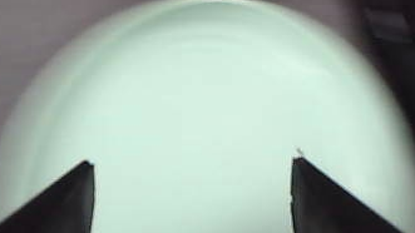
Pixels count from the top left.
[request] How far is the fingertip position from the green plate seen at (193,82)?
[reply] around 0.16 m
